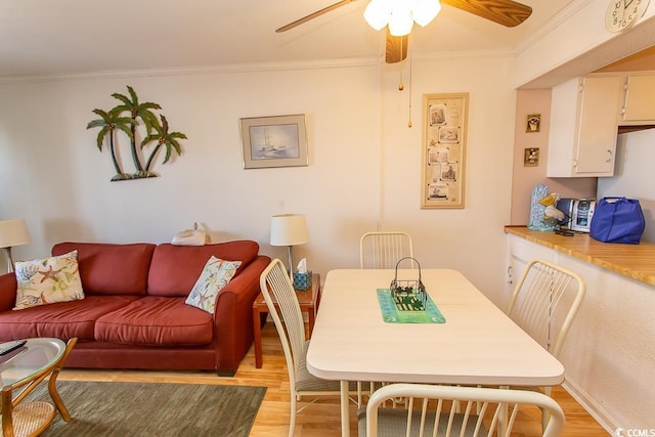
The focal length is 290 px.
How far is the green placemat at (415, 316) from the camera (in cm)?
138.5
